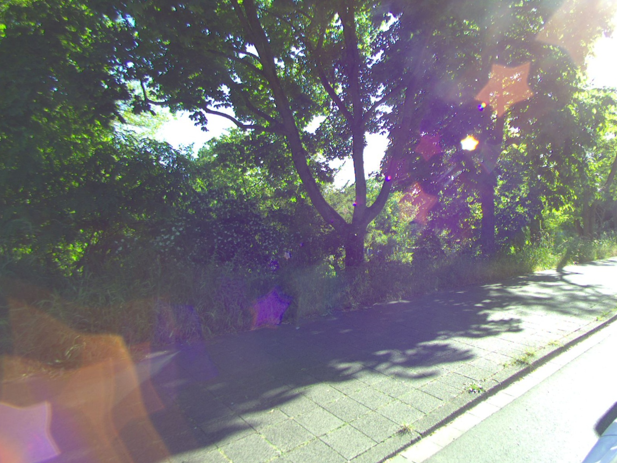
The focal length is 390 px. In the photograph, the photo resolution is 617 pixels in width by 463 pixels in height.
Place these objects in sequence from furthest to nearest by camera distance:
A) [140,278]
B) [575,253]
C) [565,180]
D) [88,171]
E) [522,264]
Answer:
[575,253] → [565,180] → [522,264] → [88,171] → [140,278]

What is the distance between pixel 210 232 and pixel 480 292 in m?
5.64

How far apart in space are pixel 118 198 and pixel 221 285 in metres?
2.61

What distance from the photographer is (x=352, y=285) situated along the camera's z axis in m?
6.78

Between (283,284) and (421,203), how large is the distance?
27.0 feet

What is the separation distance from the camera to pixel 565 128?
9145 millimetres

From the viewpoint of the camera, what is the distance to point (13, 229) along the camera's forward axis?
17.6ft

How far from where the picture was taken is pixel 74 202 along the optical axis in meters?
6.08

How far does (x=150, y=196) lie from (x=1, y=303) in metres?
3.30

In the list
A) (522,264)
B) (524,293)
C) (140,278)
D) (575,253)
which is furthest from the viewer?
(575,253)

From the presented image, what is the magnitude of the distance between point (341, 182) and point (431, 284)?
9.70 m

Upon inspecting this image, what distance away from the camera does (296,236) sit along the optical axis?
891 centimetres

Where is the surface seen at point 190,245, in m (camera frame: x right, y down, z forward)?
(-2.30, 0.25, 7.60)

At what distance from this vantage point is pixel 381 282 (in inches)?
274

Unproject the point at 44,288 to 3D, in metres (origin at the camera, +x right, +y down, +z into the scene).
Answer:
(-3.40, 0.71, 5.07)

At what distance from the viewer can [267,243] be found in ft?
27.5

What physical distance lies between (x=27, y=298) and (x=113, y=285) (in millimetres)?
939

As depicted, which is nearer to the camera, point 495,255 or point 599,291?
point 599,291

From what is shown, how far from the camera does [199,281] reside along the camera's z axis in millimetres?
5295

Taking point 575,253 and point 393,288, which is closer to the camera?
point 393,288

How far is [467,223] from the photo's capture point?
14108mm

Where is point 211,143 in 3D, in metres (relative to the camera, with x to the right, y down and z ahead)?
(-6.19, -5.38, 24.81)

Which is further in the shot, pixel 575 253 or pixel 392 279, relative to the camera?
pixel 575 253
